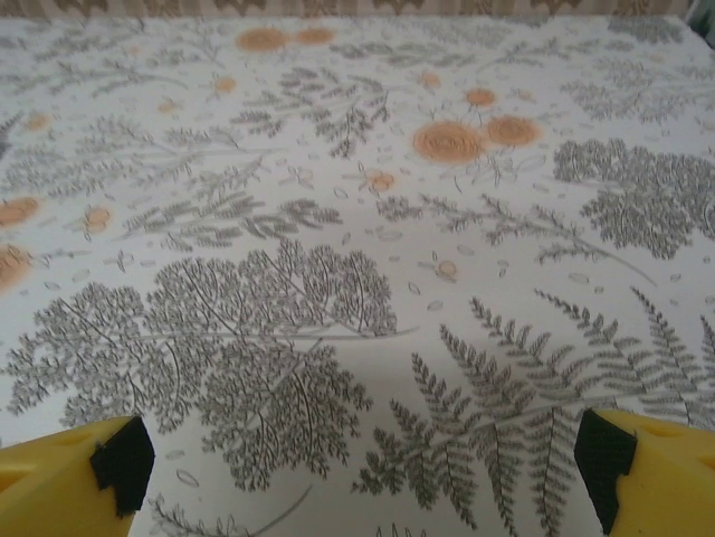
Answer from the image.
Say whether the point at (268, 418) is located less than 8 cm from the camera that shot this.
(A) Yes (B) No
B
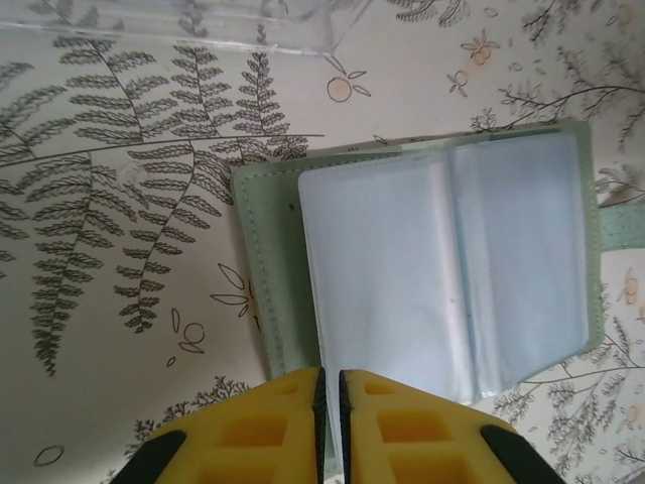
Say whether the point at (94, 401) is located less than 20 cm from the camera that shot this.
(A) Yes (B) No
A
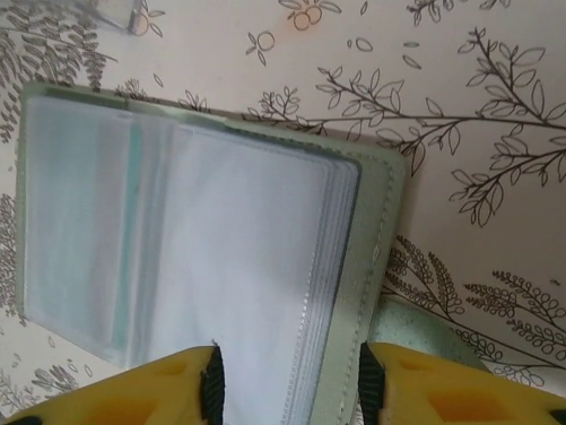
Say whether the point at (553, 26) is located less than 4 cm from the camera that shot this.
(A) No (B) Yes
A
